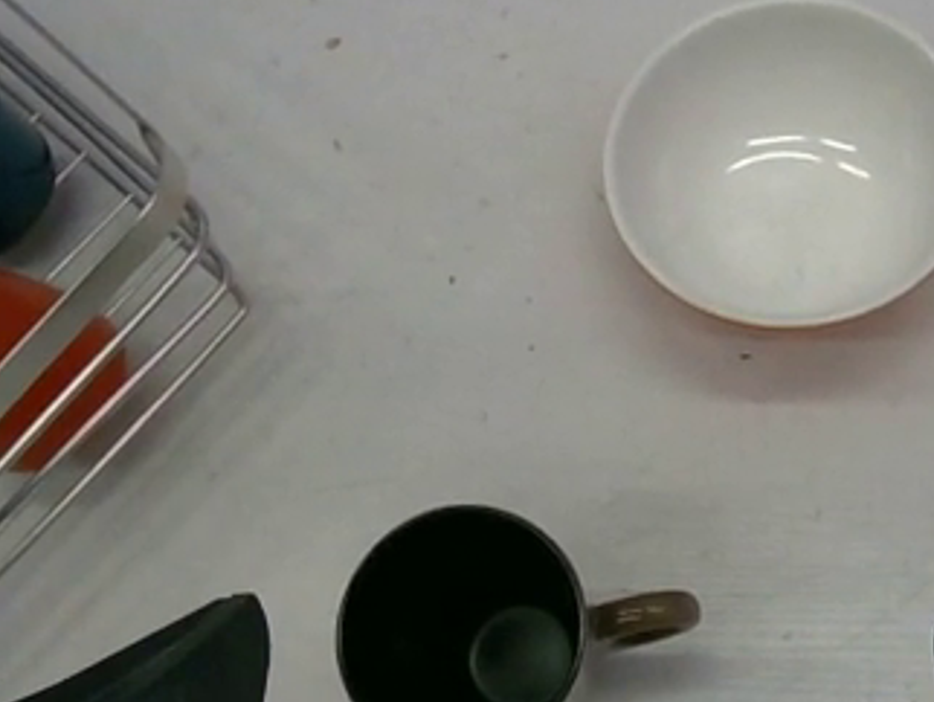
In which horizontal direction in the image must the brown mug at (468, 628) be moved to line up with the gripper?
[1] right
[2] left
1
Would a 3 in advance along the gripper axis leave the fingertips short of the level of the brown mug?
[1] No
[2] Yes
2
